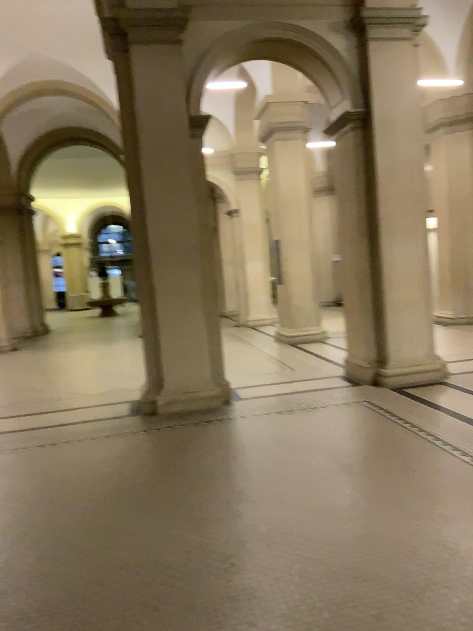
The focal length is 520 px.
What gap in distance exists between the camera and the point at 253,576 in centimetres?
254

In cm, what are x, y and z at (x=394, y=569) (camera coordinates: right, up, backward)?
(75, -124, -249)

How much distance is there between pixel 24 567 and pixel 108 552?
438mm

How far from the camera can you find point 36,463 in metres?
4.45

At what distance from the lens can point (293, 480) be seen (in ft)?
12.0

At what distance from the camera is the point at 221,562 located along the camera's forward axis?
8.81 feet

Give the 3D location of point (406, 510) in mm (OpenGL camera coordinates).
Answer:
(999, -1177, -3064)

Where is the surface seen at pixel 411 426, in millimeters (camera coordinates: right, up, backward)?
(1540, -1031, -4594)

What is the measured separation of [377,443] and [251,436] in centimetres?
110

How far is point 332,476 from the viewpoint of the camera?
3664mm

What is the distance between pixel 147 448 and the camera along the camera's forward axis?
458 cm

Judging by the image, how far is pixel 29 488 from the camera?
3.92m

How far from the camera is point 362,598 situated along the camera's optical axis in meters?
2.29

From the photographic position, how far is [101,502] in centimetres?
354
